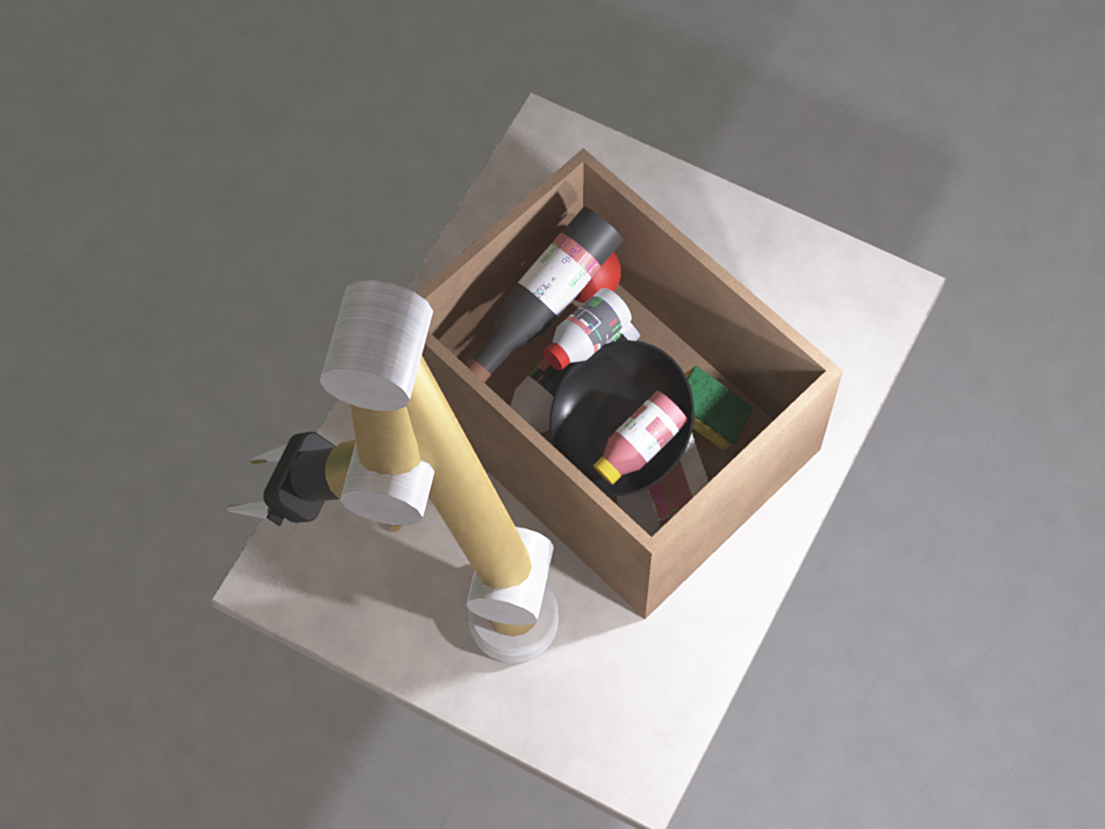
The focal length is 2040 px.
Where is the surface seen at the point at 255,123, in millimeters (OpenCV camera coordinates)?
(-526, -515, 3617)

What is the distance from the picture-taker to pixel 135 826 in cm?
310.9

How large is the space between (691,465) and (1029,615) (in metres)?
1.128

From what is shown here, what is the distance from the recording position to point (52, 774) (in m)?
3.144

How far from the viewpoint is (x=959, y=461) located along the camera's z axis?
3.341 meters

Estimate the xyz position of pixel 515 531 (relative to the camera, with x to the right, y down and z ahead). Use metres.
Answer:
(-0.038, 0.120, 2.101)

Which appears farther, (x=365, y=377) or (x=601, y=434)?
(x=601, y=434)

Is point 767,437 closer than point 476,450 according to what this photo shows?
Yes

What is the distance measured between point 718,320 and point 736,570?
291mm

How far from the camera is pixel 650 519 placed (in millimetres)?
2386

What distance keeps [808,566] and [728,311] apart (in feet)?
3.416

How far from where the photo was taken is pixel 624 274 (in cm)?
247.6

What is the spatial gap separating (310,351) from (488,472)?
1085 mm

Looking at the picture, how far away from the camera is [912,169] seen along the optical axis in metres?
3.567

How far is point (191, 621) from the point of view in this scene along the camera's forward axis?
127.64 inches

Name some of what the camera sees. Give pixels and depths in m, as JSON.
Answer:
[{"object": "bottle", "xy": [547, 288], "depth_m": 2.287}]

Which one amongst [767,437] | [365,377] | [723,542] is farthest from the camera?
[723,542]

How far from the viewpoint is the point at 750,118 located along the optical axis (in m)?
3.613
